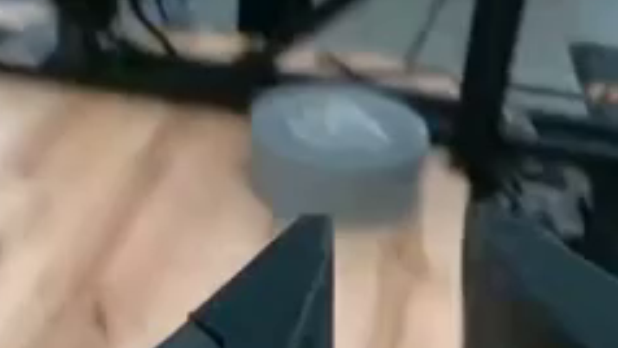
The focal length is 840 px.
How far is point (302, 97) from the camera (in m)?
0.695
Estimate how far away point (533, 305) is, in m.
0.079
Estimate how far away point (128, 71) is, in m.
0.787
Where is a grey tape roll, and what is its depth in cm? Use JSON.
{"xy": [341, 141], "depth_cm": 65.6}
